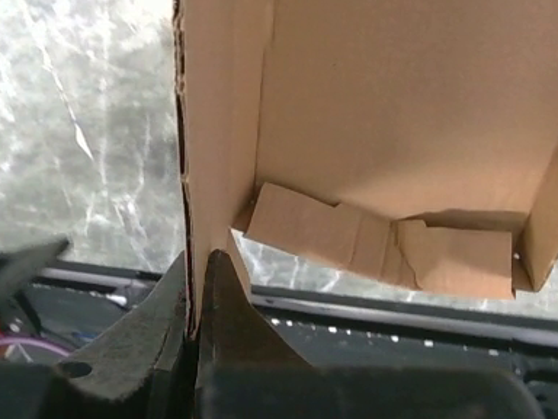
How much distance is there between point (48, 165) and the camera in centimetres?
38.0

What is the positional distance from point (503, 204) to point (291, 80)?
10.6 centimetres

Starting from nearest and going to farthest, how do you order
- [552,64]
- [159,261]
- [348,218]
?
1. [552,64]
2. [348,218]
3. [159,261]

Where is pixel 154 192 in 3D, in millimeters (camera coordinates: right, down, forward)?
(-81, -11, 364)

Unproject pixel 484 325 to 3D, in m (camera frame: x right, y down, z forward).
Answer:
(0.121, 0.068, 0.351)

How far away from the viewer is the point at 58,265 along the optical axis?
0.462 meters

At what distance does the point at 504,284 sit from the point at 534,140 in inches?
2.44

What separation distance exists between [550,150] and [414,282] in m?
0.078

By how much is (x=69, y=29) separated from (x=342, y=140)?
0.165 metres

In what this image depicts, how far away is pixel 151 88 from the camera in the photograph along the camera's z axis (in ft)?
1.019

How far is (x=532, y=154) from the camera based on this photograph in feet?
0.781

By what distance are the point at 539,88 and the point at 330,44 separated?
0.080 meters

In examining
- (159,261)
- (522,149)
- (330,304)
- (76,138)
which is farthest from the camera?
(159,261)

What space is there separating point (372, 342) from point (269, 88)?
8.38 inches

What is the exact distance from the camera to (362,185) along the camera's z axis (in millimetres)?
265

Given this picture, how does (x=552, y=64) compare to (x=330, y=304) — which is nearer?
(x=552, y=64)

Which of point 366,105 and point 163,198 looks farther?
point 163,198

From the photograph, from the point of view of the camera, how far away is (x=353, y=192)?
0.268 m

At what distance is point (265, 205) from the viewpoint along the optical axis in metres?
0.267

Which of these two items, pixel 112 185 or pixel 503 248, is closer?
pixel 503 248

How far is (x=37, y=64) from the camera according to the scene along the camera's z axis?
325 millimetres

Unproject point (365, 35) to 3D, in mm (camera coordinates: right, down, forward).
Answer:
(33, -67, 224)

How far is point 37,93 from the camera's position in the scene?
341 millimetres
